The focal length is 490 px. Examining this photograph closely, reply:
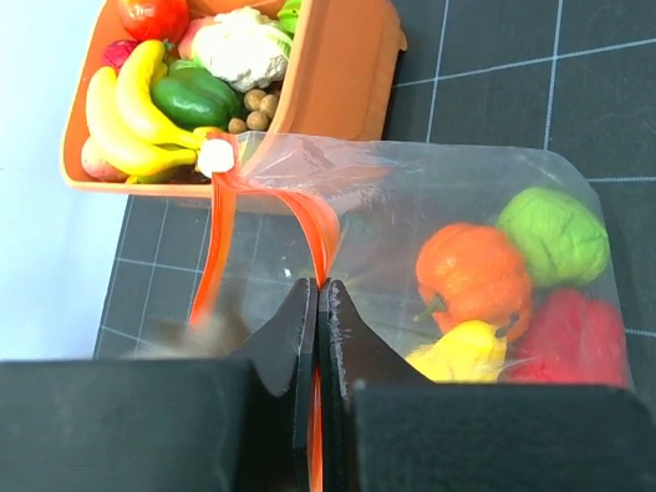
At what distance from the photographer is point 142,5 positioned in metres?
0.55

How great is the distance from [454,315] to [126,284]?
0.57 metres

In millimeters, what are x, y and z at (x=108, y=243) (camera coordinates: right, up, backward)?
(-365, 4, -809)

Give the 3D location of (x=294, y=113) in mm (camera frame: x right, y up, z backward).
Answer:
(-24, 96, -351)

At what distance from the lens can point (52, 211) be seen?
753mm

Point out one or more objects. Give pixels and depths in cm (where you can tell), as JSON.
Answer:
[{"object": "bag held food", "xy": [473, 273], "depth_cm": 35.2}, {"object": "zipper", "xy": [217, 248]}]

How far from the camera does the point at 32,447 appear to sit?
0.03m

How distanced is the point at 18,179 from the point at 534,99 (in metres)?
0.71

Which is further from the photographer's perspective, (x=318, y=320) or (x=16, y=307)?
(x=16, y=307)

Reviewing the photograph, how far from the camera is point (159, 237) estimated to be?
71.6 cm

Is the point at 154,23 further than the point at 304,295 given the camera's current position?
Yes

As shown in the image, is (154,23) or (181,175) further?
(154,23)

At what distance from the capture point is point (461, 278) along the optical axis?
0.35m

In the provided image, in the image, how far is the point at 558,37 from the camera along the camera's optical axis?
0.40 metres

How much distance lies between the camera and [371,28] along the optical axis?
428 mm

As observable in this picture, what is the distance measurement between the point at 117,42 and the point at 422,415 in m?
0.66

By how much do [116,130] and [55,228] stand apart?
0.35 meters

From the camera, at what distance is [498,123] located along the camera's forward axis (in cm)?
42.2
